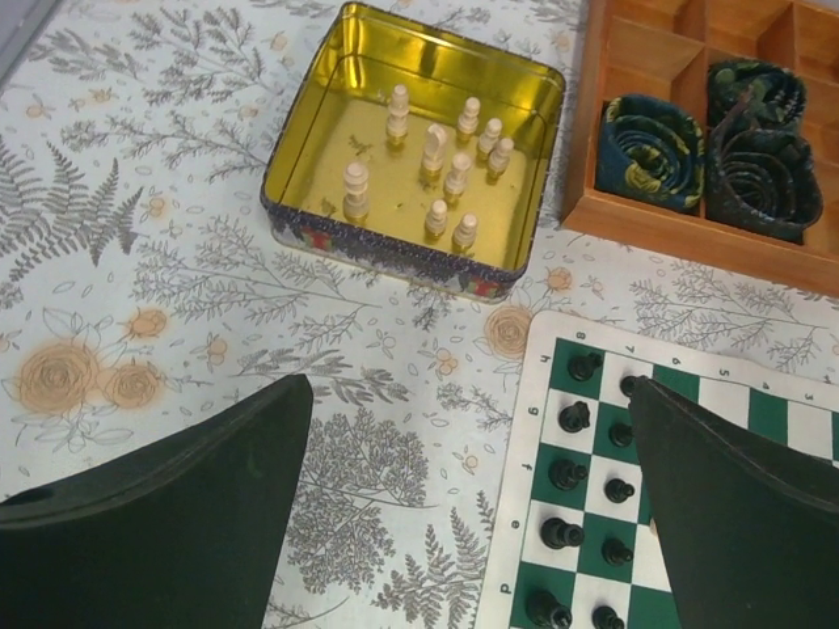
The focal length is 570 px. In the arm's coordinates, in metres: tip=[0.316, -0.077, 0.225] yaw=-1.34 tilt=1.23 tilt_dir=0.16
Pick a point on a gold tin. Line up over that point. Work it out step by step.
Gold tin: at (303, 169)
Where the gripper would land: (407, 468)
Gap right in the image ≈ -0.083 m
Gap up in the image ≈ 0.201 m
Image right, in the arm's axes = (cos(yaw), sin(yaw)) = (cos(-1.34), sin(-1.34)) = (0.229, -0.973)
Image up, in the arm's axes = (-sin(yaw), cos(yaw)) = (0.973, 0.229)
Move = gap right × image right + gap up × image up = -0.083 × (0.229, -0.973) + 0.201 × (0.973, 0.229) = (0.177, 0.127) m
Goal = tip + move = (0.316, -0.077) + (0.177, 0.127) = (0.493, 0.050) m
Distance to move = √(0.177² + 0.127²) = 0.218 m
Lined up before moving (within 0.02 m)? 0.218 ≥ 0.02, so no
